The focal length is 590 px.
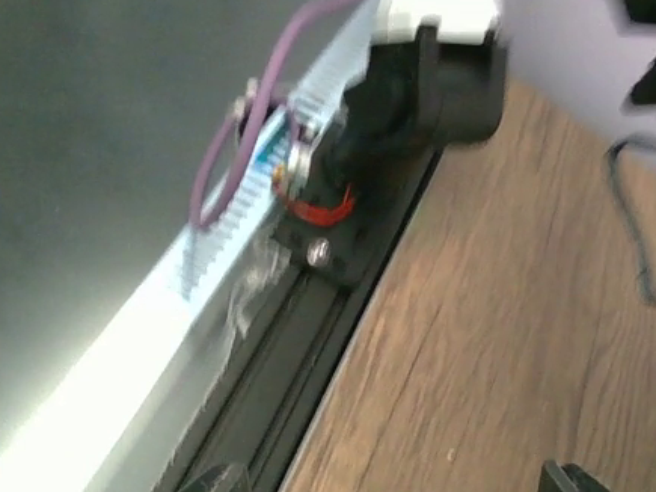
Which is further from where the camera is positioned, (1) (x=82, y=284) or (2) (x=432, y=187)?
(2) (x=432, y=187)

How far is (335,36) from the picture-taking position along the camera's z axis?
55.2cm

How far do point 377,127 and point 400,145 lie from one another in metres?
0.018

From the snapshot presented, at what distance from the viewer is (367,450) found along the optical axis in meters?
0.362

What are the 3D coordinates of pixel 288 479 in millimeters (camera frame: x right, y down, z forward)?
(-23, 136, 339)

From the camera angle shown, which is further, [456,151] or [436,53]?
[456,151]

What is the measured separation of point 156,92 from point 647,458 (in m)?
0.466

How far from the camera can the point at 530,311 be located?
464mm

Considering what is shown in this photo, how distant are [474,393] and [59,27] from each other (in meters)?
0.399

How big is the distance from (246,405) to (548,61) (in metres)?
0.524

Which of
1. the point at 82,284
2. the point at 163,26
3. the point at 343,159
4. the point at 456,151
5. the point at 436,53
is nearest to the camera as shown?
the point at 436,53

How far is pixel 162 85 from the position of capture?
1.499ft

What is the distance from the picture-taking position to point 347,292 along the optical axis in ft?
1.375

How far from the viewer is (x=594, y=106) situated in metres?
0.673

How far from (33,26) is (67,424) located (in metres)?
0.289

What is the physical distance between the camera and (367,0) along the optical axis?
0.596m

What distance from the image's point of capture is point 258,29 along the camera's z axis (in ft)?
1.714

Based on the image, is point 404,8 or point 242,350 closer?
point 404,8

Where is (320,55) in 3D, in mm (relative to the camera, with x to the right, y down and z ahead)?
(-5, -168, 533)

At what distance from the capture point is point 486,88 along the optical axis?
357 millimetres

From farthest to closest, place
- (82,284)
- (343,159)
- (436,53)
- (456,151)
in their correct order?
(456,151) → (343,159) → (82,284) → (436,53)

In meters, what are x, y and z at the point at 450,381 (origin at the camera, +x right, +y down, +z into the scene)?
(0.087, 0.096, 0.407)

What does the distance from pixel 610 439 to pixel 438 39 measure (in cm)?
31.9
